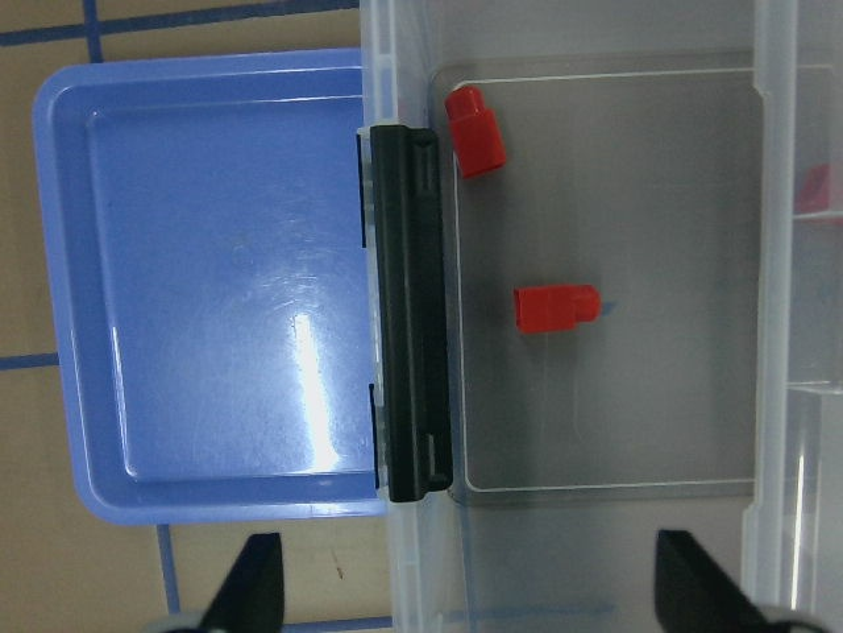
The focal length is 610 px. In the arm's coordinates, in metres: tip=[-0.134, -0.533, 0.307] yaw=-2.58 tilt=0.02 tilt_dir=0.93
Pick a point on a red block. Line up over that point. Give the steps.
Red block: pixel (545, 309)
Where the gripper would land: (456, 400)
Offset right in the picture ≈ 0.066 m
Offset up in the picture ≈ 0.033 m
Picture right, in the arm's axes = (cos(yaw), sin(yaw)) = (cos(-2.58), sin(-2.58)) = (-0.846, -0.533)
Picture up, in the arm's axes = (-sin(yaw), cos(yaw)) = (0.533, -0.846)
Move = offset right · picture right + offset up · picture up = 0.066 · (-0.846, -0.533) + 0.033 · (0.533, -0.846) = (-0.038, -0.063) m
New position = tip + move = (-0.134, -0.533) + (-0.038, -0.063) = (-0.172, -0.596) m
Length of the move = √((-0.038)² + (-0.063)²) = 0.074 m
Lined up to begin with (within 0.02 m)? 0.074 ≥ 0.02, so no
